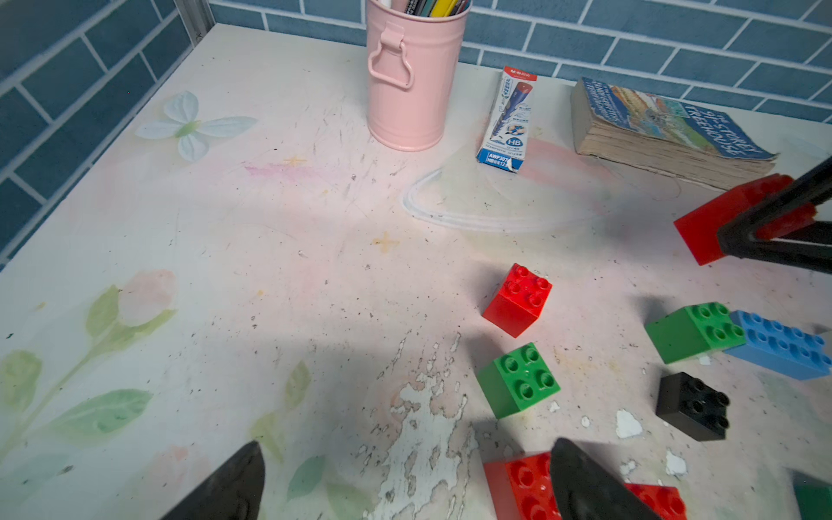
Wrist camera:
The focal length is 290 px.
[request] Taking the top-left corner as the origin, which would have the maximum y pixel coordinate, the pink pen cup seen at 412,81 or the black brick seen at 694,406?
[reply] the black brick
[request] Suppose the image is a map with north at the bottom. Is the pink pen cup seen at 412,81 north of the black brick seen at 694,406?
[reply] no
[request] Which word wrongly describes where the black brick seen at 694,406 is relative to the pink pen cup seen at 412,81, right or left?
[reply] left
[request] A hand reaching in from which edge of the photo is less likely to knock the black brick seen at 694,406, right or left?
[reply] left
